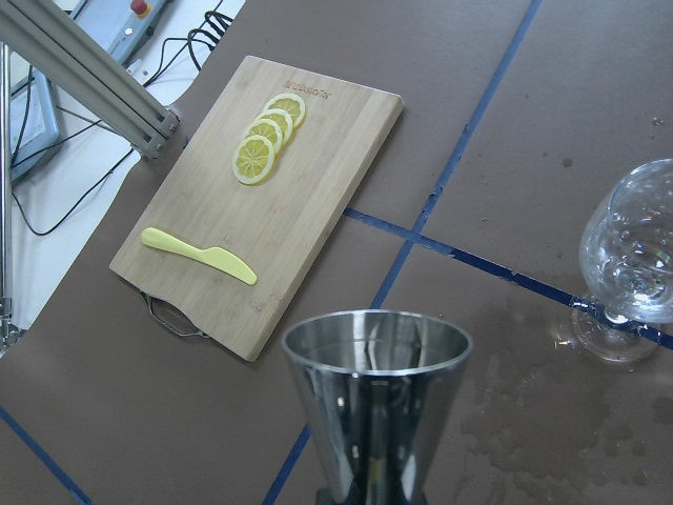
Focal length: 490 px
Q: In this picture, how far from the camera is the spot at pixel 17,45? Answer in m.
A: That's 0.479m.
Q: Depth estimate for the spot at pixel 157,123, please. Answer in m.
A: 0.632m from the camera.
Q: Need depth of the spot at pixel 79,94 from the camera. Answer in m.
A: The depth is 0.549m.
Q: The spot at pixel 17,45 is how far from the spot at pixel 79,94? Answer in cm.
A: Straight line: 7.9cm.
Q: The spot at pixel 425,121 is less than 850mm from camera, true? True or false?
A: true
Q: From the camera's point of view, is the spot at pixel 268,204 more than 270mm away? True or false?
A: true
